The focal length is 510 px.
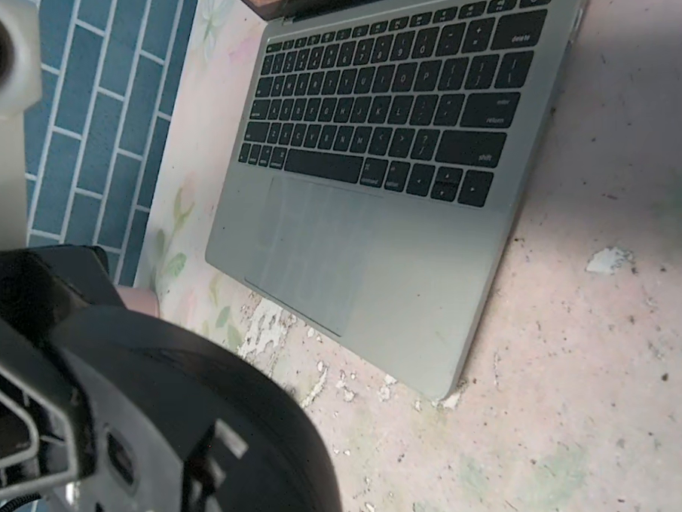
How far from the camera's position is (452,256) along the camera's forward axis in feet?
0.888

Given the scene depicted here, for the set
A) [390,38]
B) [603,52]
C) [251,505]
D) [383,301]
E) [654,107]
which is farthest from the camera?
[390,38]

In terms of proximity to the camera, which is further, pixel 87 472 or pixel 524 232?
pixel 524 232

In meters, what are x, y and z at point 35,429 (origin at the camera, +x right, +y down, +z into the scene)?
(-0.067, 0.036, 0.103)

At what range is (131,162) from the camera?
25.94 inches

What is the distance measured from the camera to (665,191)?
8.43 inches

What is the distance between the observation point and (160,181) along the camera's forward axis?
2.095 feet

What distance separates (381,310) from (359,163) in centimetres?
9.6

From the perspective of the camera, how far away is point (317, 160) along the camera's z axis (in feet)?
1.232

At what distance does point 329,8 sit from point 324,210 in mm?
150

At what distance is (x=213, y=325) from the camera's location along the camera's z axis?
1.523 feet

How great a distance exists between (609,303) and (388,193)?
0.135 meters

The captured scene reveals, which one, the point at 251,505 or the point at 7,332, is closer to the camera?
the point at 251,505

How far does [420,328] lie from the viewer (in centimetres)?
27.5

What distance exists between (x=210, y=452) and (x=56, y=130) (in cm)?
63.9

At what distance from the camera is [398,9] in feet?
1.119

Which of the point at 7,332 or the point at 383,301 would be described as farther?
the point at 383,301

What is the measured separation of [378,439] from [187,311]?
0.288 m

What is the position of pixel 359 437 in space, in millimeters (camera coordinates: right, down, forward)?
(10, 103, 306)

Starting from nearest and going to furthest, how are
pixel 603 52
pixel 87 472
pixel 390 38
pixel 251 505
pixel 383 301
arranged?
1. pixel 251 505
2. pixel 87 472
3. pixel 603 52
4. pixel 383 301
5. pixel 390 38

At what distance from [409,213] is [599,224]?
0.098m

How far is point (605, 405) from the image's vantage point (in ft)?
0.700

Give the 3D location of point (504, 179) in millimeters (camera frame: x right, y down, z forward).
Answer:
(77, -33, 258)
